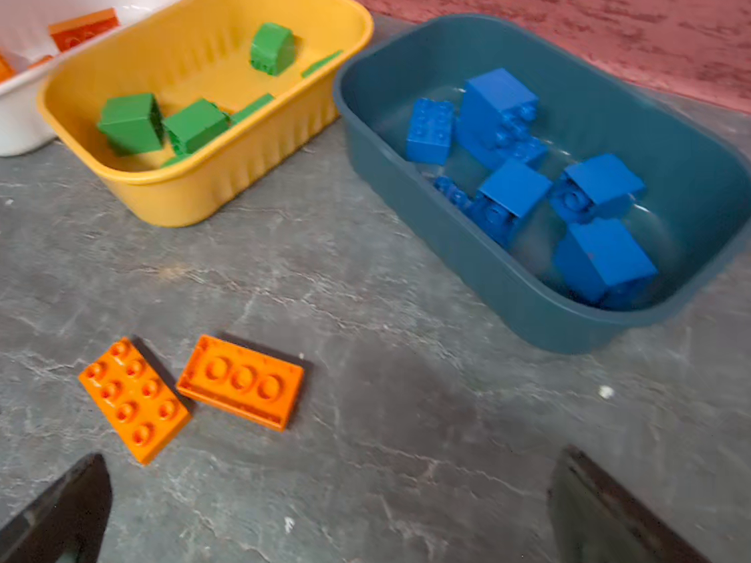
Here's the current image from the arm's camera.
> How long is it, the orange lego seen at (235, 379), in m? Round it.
I'd guess 0.07 meters.
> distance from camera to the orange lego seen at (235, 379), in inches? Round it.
Looks like 10 inches.
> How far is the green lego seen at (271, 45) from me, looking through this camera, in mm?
I'd say 416 millimeters.
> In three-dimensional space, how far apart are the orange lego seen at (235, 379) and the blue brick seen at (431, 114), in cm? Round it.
~24 centimeters
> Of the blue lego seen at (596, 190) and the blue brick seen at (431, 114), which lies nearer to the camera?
I'd say the blue lego.
